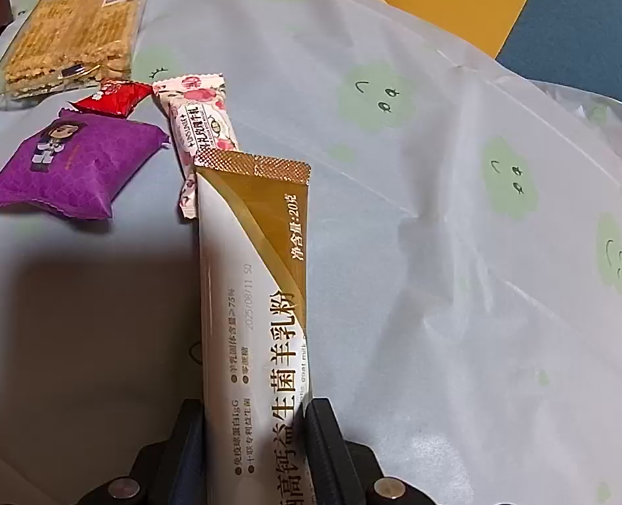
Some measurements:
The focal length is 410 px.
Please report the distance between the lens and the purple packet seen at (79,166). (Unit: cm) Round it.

12

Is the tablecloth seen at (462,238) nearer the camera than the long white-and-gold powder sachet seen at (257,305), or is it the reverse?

long white-and-gold powder sachet

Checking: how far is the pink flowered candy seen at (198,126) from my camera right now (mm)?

157

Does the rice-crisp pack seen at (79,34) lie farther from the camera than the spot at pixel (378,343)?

yes

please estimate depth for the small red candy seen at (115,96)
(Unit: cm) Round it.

15

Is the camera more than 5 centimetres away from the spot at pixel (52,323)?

yes

